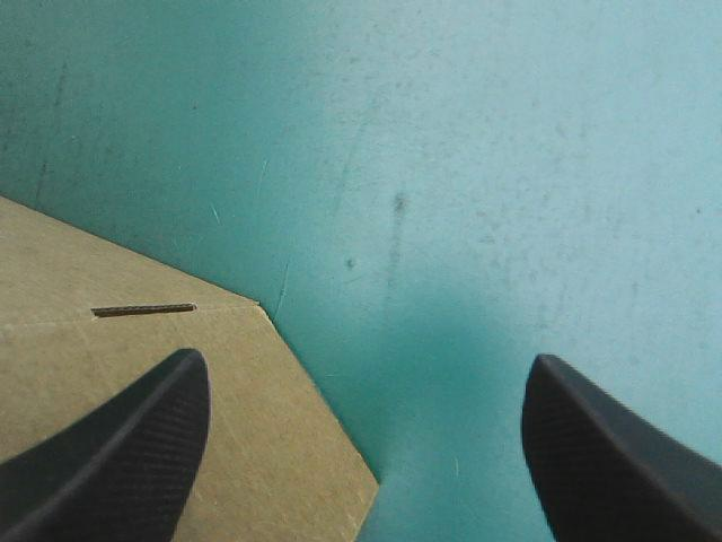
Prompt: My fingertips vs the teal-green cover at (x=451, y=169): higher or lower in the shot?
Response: lower

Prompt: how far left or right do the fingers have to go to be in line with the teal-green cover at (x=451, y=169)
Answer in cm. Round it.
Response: 4 cm to the right

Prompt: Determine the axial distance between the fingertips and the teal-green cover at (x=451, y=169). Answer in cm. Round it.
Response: ~16 cm

